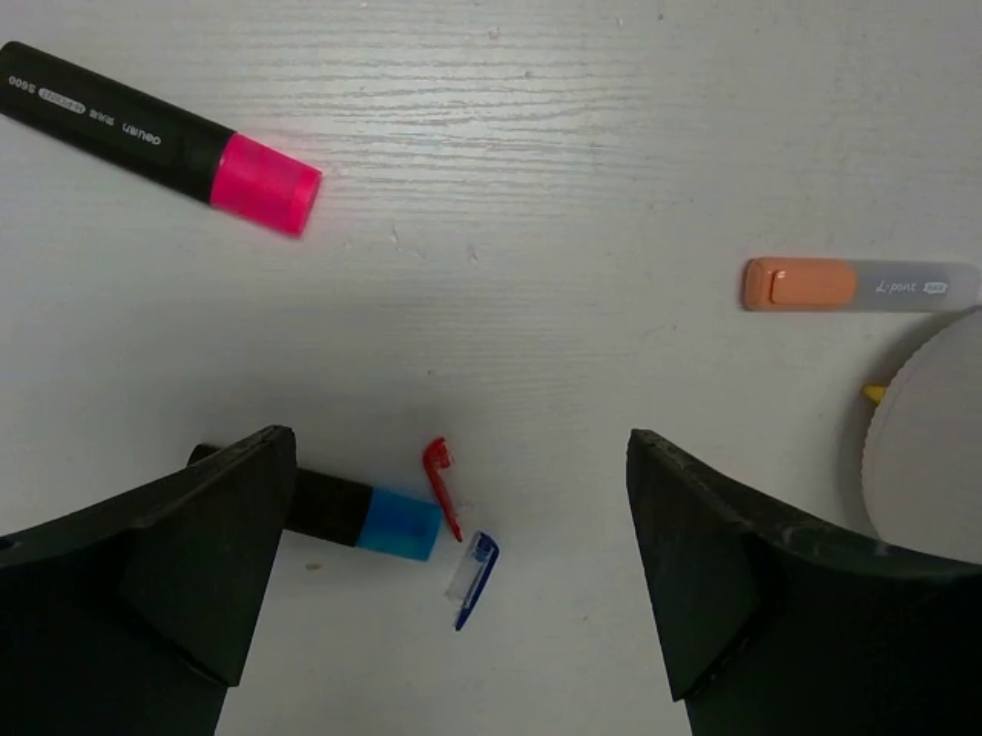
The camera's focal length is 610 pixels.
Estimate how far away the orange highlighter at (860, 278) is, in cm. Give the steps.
Actual size ≈ 2.4 cm
Opposite edges: (860, 259), (860, 312)
Size in pixels = 312 − 259 = 53 px
Distance from the camera = focal length × actual size / size in pixels = 610 × 2.4 / 53 = 27.6 cm
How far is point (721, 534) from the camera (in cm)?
8.9
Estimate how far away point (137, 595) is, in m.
0.08
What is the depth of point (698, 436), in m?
0.29
